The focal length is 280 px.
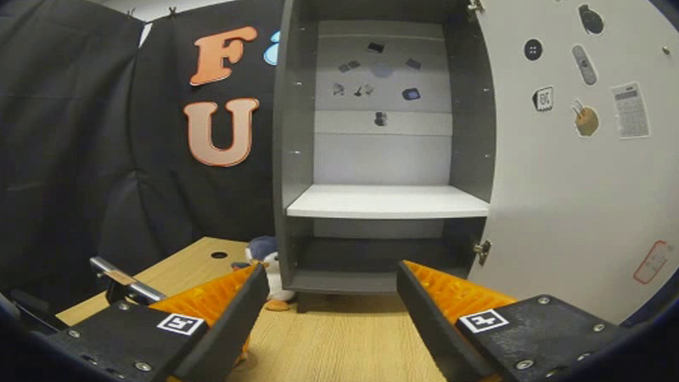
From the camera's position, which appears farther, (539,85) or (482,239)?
(482,239)

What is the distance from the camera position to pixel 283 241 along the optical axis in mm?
484

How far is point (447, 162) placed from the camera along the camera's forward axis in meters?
0.75

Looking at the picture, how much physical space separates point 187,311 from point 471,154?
622 millimetres

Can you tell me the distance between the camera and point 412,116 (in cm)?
73.5

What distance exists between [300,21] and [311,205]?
0.44 m

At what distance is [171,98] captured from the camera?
0.94 meters

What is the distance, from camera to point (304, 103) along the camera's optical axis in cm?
57.7

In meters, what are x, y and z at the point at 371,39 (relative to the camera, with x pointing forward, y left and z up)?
(0.702, -0.103, 0.519)

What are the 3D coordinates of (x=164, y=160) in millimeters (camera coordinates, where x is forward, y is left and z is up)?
(986, 754, 128)

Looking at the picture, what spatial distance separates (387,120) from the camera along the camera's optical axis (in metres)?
0.74

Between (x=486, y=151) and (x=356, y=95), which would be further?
(x=356, y=95)

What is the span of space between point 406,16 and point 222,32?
2.511 feet

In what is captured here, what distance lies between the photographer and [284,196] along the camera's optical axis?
1.520ft

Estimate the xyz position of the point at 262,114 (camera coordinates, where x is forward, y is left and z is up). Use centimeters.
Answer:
(93.6, 28.5, 31.9)

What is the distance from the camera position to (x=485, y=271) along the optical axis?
446mm

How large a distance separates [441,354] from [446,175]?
0.74 metres

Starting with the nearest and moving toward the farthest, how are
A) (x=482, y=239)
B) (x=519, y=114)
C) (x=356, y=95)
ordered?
(x=519, y=114) → (x=482, y=239) → (x=356, y=95)

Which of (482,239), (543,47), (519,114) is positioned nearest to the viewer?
(543,47)

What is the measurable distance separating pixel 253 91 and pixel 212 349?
3.351ft

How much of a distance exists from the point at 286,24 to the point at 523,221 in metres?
0.54

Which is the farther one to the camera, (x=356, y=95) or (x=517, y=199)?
(x=356, y=95)

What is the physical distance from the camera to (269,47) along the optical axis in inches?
34.87
